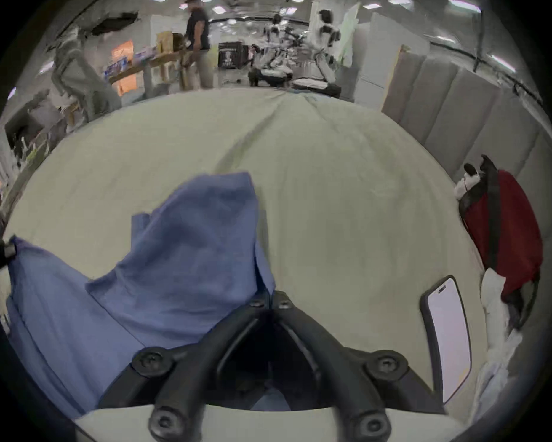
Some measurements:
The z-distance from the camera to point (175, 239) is 0.126 m.
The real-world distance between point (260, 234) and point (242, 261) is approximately 0.032 m.
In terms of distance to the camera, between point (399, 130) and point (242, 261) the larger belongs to point (399, 130).
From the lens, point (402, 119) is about 0.451 m away.
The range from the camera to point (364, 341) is 0.102 m.
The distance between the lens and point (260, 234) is 0.146 m.
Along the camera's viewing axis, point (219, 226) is 0.140 m out.
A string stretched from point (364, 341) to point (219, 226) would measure 0.157 m.
